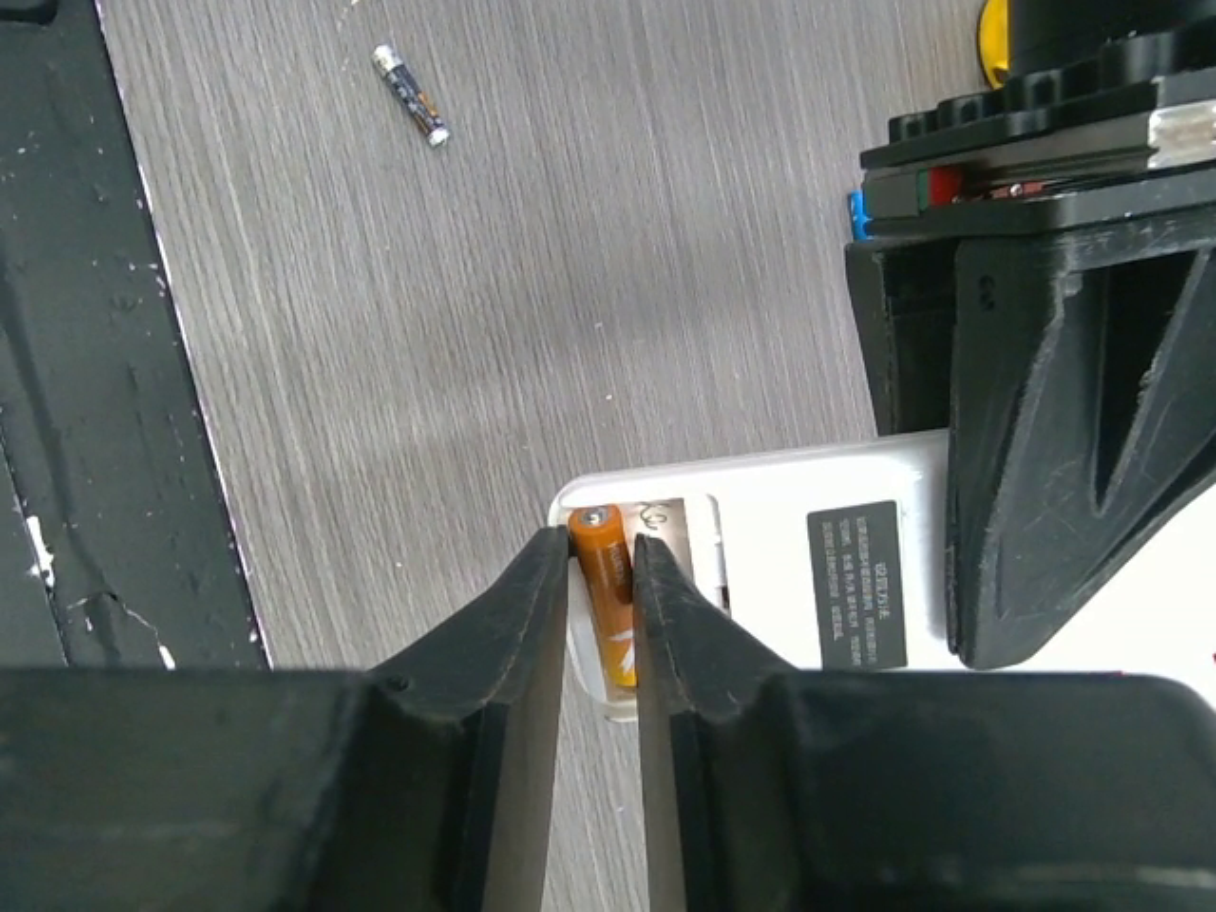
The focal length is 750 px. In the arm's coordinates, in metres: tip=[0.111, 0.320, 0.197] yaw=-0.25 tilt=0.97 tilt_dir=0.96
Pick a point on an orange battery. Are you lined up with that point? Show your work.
Orange battery: at (597, 527)
Where the gripper would land, going straight down: (596, 545)
Offset right in the picture ~ -0.004 m
Offset up in the picture ~ 0.004 m
Picture right, in the arm's axes = (cos(yaw), sin(yaw)) = (cos(-0.25), sin(-0.25)) = (0.969, -0.247)
Picture up, in the arm's axes = (-sin(yaw), cos(yaw)) = (0.247, 0.969)
Move = offset right * picture right + offset up * picture up = -0.004 * (0.969, -0.247) + 0.004 * (0.247, 0.969) = (-0.003, 0.005) m
Goal = tip + move = (0.111, 0.320) + (-0.003, 0.005) = (0.108, 0.325) m
Length of the move = sqrt((-0.003)**2 + 0.005**2) = 0.006 m
Lined up (within 0.02 m)? 0.006 < 0.02, so yes
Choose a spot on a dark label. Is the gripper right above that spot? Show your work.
Dark label: at (855, 540)
Where the gripper would land, going straight down: (596, 545)
Offset right in the picture ~ 0.041 m
Offset up in the picture ~ 0.002 m
Picture right, in the arm's axes = (cos(yaw), sin(yaw)) = (cos(-0.25), sin(-0.25)) = (0.969, -0.247)
Picture up, in the arm's axes = (-sin(yaw), cos(yaw)) = (0.247, 0.969)
Move = offset right * picture right + offset up * picture up = 0.041 * (0.969, -0.247) + 0.002 * (0.247, 0.969) = (0.040, -0.008) m
Goal = tip + move = (0.111, 0.320) + (0.040, -0.008) = (0.151, 0.312) m
Length of the move = sqrt(0.040**2 + (-0.008)**2) = 0.041 m
Lined up (within 0.02 m)? 0.041 >= 0.02, so no
